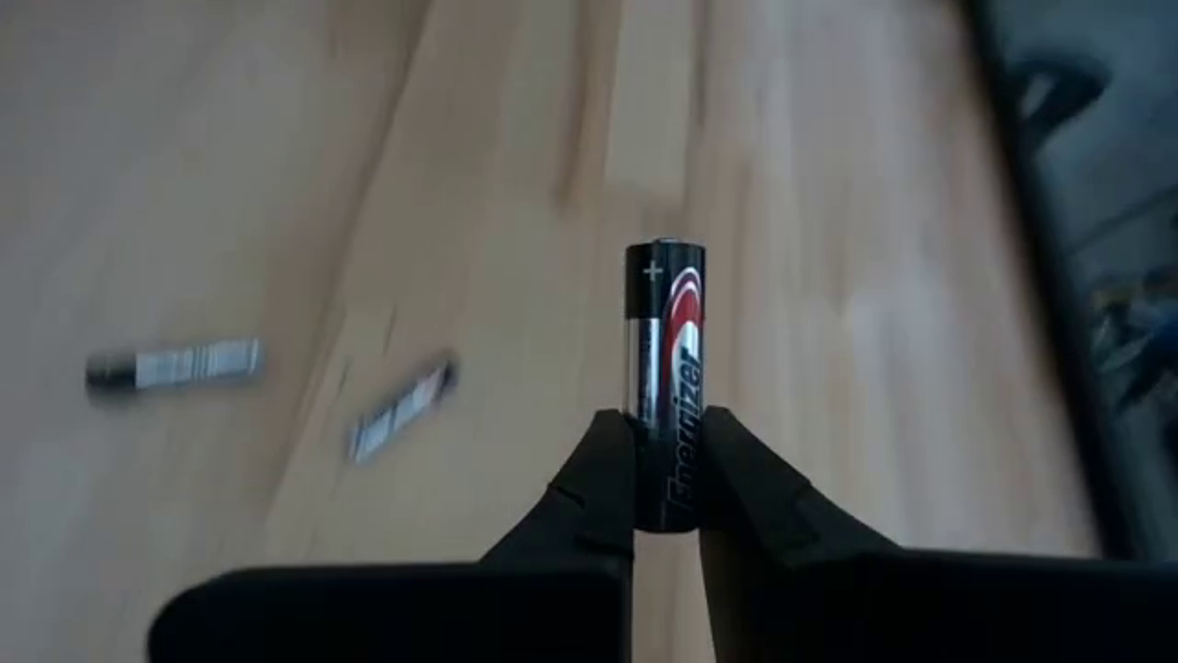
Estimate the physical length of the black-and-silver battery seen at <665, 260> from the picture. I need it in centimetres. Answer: 4.7
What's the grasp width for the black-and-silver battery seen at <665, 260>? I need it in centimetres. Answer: 1.3
